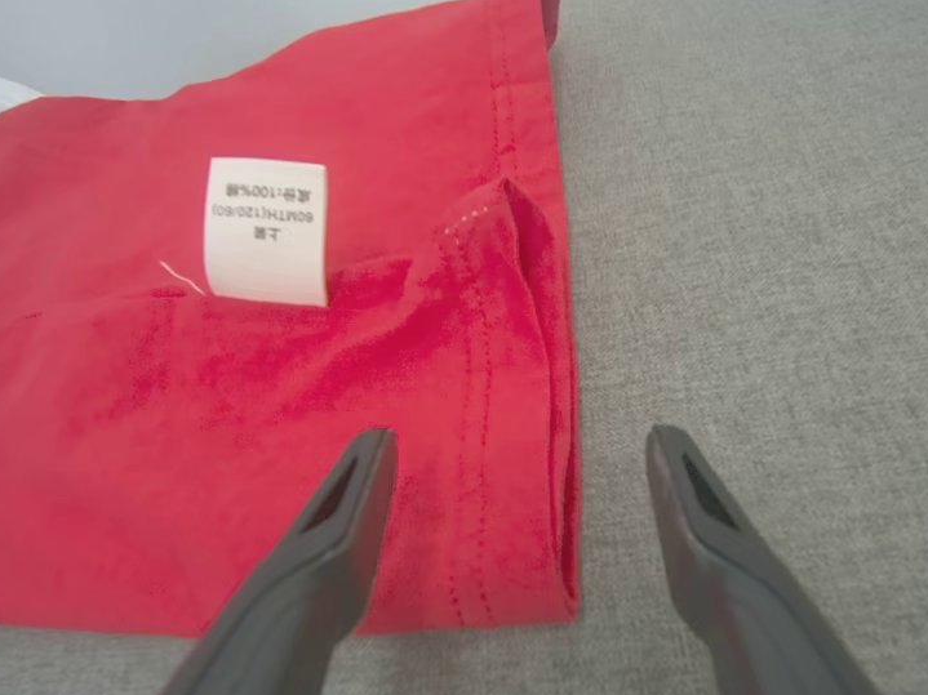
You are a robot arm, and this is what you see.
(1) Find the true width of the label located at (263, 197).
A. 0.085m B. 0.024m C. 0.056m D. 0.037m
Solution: B
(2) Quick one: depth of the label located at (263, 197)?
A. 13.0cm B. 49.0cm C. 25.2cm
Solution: A
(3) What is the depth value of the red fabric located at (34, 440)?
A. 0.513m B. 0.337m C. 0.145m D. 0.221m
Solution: C
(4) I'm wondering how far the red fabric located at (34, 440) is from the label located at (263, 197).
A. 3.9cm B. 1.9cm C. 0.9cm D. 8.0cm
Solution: D
